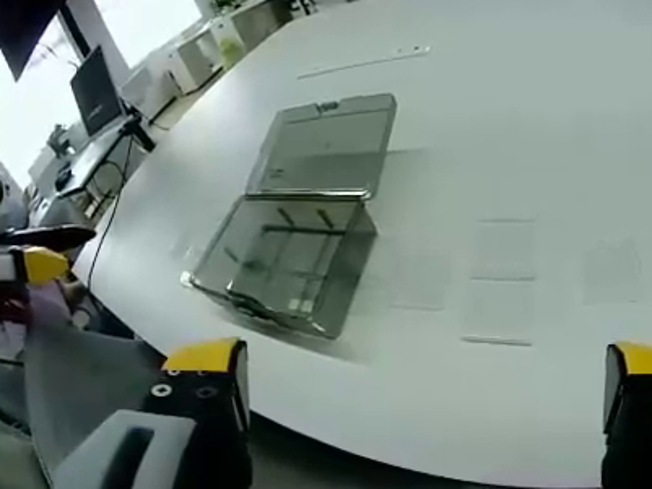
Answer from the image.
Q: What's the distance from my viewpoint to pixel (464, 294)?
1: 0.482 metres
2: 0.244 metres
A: 2
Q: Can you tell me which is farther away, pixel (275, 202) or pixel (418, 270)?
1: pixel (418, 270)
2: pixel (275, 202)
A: 2
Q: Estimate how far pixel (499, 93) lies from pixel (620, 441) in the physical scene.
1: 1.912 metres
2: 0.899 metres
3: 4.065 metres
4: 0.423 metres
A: 4
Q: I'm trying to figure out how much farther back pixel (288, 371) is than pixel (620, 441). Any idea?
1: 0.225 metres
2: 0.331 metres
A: 1
